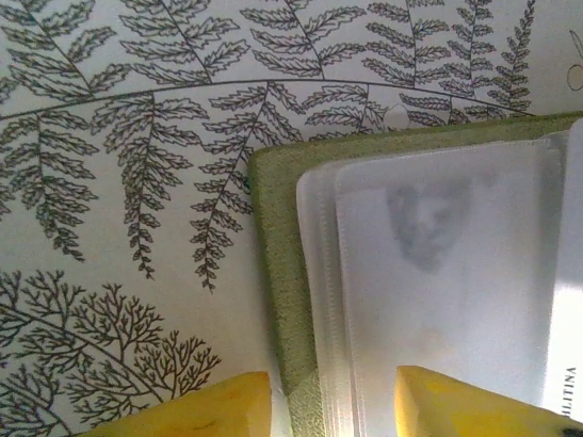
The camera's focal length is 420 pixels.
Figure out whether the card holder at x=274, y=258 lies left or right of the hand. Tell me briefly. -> left
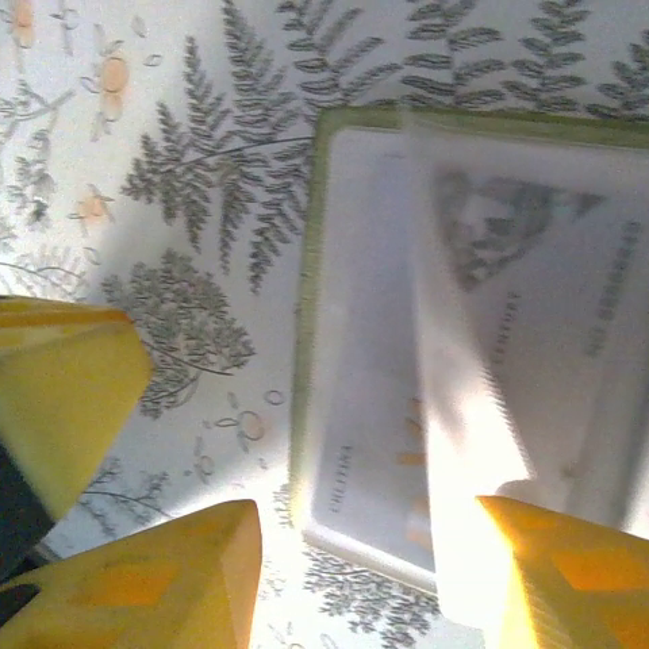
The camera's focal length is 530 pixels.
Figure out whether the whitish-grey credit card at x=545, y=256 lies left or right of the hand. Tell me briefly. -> right
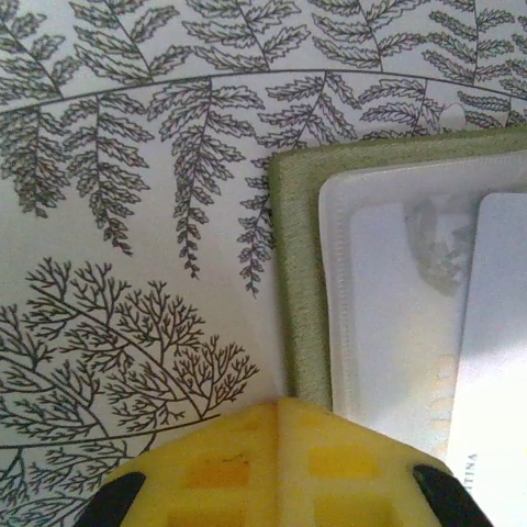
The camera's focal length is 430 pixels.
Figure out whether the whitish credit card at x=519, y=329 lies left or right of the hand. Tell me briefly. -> right
